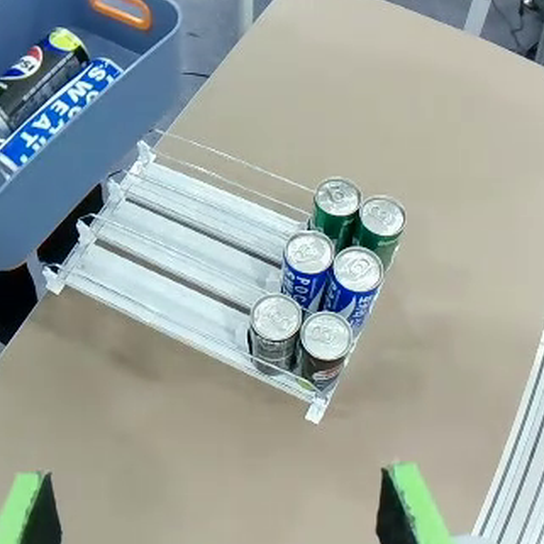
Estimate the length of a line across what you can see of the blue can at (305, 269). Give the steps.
Real size ~ 4.6 cm
Endpoints: (283, 263), (327, 275)
Size in the image = sqrt((327 - 283)**2 + (275 - 263)**2) = 46 px
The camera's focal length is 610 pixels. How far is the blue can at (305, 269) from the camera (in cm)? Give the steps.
Distance = focal length * real size / size in the image = 610 * 4.6 / 46 = 61.0 cm
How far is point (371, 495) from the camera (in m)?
0.64
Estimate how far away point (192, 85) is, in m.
2.13
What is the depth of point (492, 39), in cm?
224.5
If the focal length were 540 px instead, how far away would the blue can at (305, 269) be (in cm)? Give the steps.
Distance = focal length * real size / size in the image = 540 * 4.6 / 46 = 54.0 cm
